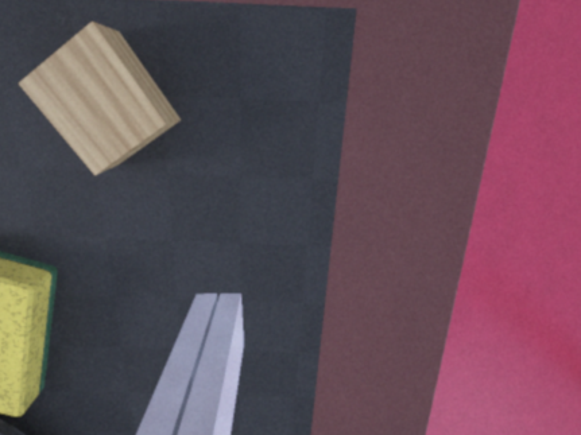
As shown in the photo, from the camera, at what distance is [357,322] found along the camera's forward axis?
24.3 centimetres

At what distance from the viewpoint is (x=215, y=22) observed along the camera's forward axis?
0.182 m

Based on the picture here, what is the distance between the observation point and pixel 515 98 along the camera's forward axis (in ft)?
3.323

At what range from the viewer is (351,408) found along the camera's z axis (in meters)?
0.268

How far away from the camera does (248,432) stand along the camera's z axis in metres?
0.272

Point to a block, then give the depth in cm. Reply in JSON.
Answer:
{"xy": [100, 97], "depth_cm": 16.4}

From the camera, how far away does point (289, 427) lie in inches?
10.71

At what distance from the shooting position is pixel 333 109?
0.198 m

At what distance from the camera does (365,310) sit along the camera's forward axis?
0.240 metres
